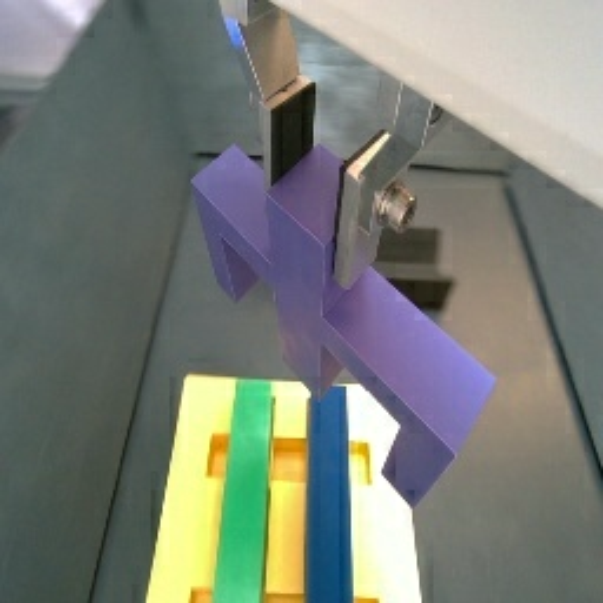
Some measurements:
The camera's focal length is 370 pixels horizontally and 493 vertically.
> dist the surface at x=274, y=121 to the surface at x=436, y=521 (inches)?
The surface at x=274, y=121 and the surface at x=436, y=521 are 14.6 inches apart.
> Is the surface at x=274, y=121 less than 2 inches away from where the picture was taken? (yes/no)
no
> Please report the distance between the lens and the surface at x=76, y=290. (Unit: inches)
The surface at x=76, y=290 appears at a camera distance of 16.3 inches.
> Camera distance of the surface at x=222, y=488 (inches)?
The range from the camera to the surface at x=222, y=488 is 13.6 inches.
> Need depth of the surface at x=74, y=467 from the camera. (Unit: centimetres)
Looking through the camera, the surface at x=74, y=467 is about 36.3 centimetres away.
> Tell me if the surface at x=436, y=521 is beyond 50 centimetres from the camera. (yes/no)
no
